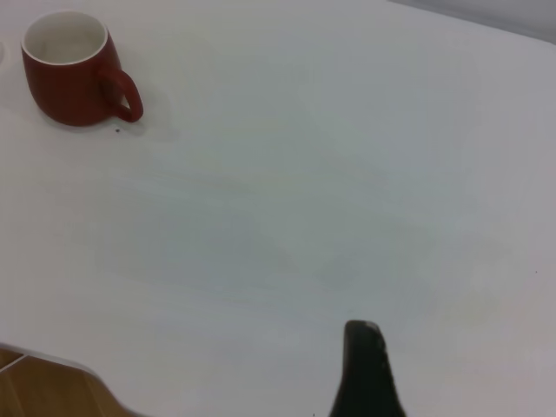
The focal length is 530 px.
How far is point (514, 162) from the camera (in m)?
0.595
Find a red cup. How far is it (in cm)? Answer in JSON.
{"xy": [64, 73], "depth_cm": 50.2}
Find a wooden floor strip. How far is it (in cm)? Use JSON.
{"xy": [44, 390], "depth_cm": 118.8}
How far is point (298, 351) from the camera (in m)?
0.466
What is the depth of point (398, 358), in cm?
47.1
